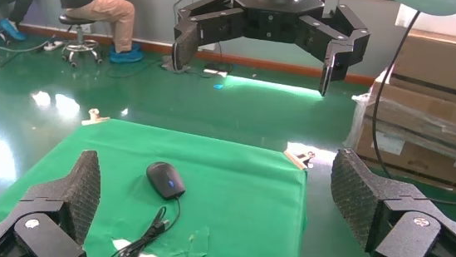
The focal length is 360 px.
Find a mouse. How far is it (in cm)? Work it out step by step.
Pixel: (165, 179)
Edges: (154, 188), (177, 171)
Size in pixels = sqrt((177 - 154)^2 + (188 - 171)^2) = 29 px
Actual size: about 6.0 cm
Depth = focal length * actual size / size in pixels = 360 * 6.0 / 29 = 74.5 cm
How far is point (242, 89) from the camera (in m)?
2.96
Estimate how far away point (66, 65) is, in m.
3.35
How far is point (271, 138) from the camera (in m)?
2.38
